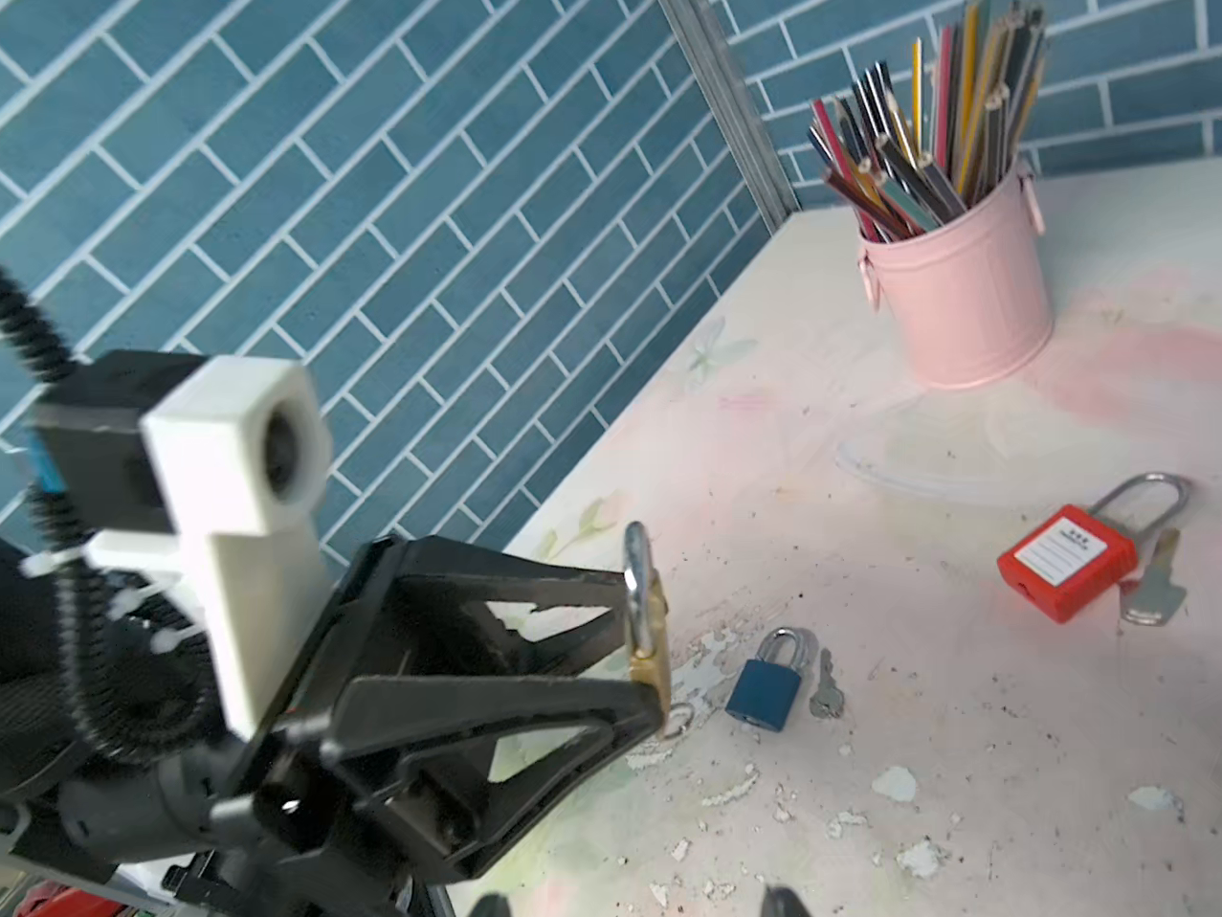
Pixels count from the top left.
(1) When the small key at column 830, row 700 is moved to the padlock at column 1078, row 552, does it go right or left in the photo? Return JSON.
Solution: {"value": "right"}
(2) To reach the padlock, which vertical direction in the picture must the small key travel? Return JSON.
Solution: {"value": "up"}
